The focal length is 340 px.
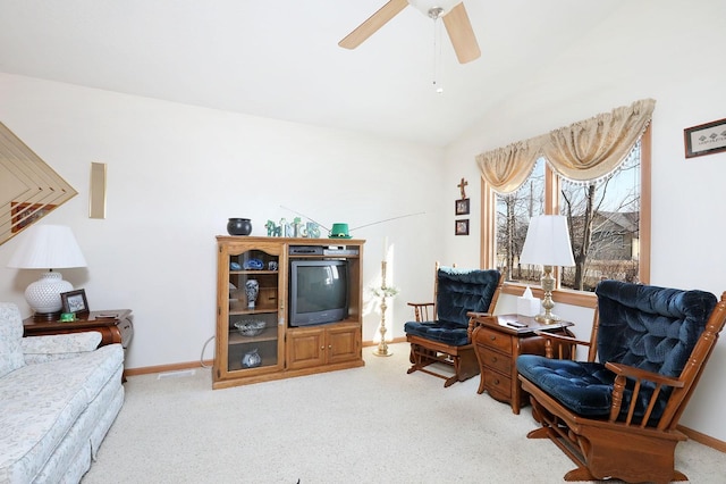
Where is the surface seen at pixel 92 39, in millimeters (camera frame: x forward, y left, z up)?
(2600, 2091, 1565)

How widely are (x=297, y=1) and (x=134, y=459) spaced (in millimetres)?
3204

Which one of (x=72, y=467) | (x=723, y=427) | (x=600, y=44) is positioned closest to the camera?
(x=72, y=467)

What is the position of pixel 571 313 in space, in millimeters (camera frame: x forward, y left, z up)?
(3131, -1938, -660)

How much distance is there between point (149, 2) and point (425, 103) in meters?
2.65

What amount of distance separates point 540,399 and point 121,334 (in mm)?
3179

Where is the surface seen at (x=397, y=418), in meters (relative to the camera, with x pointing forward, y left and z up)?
(2.50, -0.26, -1.31)

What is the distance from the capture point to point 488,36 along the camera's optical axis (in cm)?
298

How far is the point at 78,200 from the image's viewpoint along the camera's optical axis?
306 centimetres

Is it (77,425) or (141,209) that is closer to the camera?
(77,425)

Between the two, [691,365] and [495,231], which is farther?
[495,231]

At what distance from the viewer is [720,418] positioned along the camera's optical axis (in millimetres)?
2199

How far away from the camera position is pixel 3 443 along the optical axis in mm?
1323

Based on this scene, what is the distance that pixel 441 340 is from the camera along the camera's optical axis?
3172 millimetres

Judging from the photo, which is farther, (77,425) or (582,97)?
(582,97)

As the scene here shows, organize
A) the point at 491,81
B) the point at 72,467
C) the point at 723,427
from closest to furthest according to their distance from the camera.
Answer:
1. the point at 72,467
2. the point at 723,427
3. the point at 491,81

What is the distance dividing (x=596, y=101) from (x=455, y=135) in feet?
5.74

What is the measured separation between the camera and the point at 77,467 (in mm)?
1724

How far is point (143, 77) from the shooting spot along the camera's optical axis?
9.87 feet

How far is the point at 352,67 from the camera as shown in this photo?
3.19 meters

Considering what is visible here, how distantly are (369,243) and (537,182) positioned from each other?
6.65 feet

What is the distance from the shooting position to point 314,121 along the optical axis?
390cm

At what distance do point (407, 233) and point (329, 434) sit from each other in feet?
9.23
